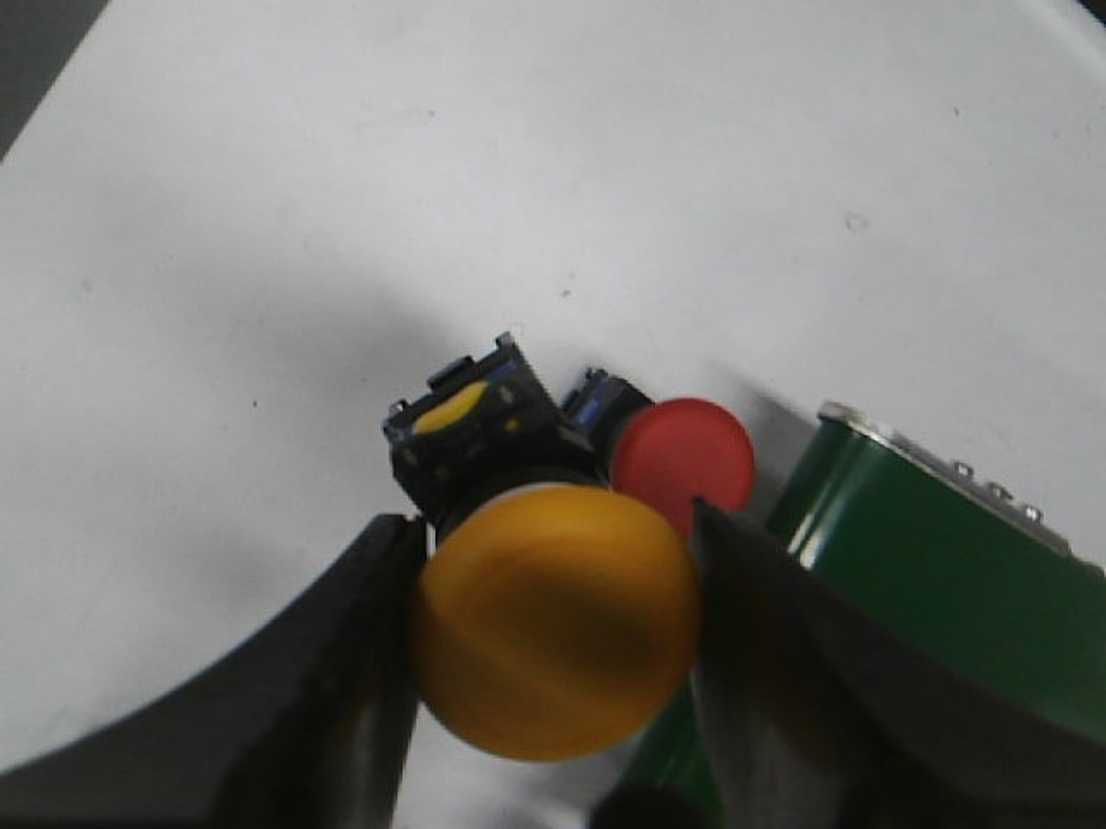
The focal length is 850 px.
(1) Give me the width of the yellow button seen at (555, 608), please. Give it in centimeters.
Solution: 3.5
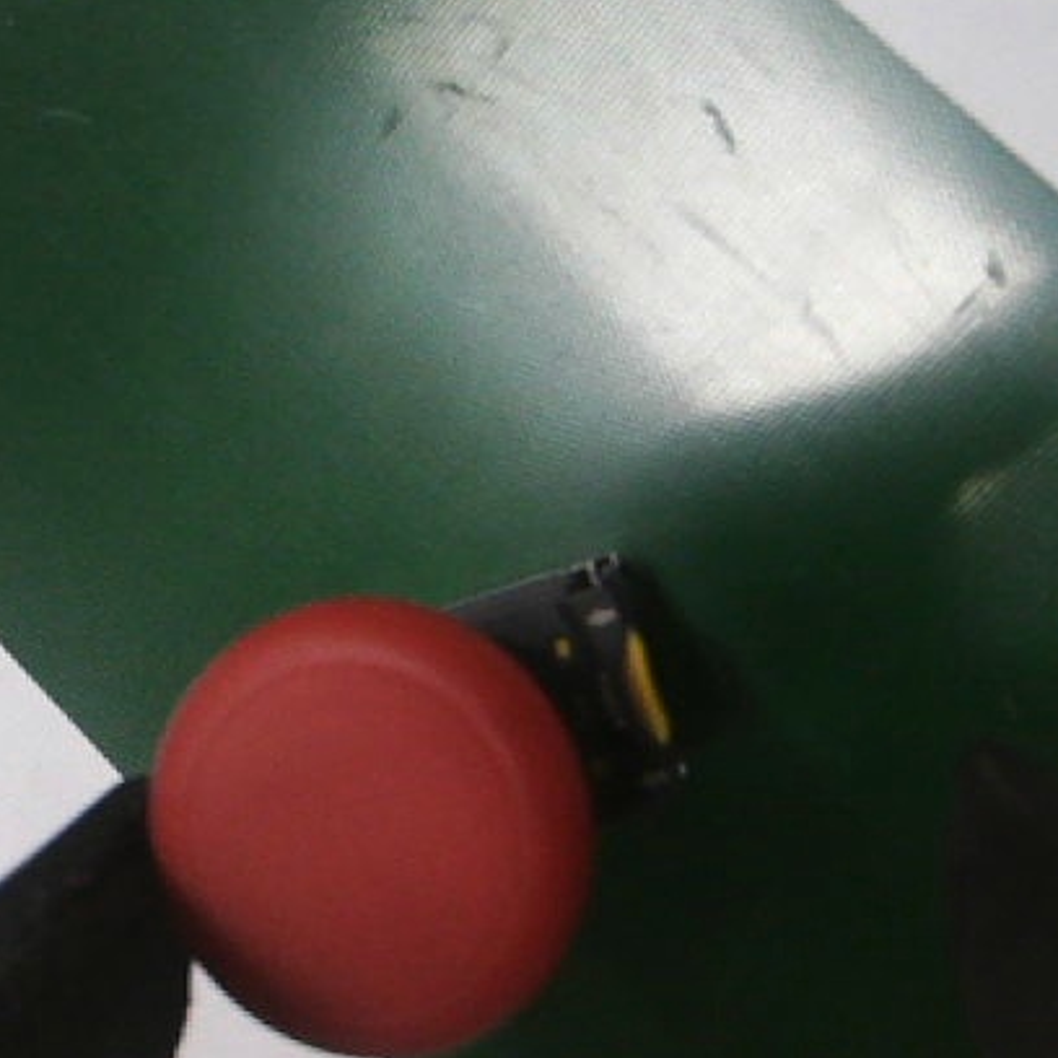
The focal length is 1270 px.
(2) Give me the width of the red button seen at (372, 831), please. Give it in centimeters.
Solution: 3.3
